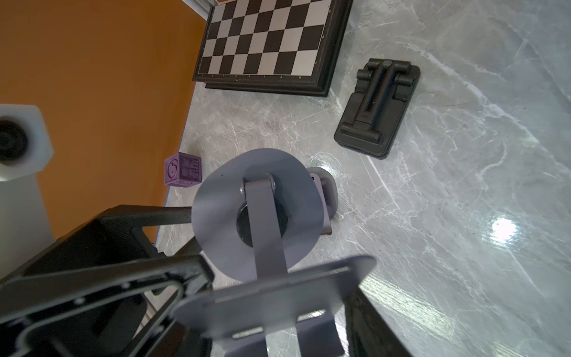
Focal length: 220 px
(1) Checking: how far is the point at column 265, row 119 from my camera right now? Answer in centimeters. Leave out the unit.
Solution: 40.1
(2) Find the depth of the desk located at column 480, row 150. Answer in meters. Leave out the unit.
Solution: 0.238
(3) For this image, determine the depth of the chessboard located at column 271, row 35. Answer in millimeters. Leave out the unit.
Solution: 363
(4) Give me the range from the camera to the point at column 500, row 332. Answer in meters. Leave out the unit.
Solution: 0.219
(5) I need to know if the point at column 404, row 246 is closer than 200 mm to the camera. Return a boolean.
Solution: False
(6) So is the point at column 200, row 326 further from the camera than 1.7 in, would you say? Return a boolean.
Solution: True
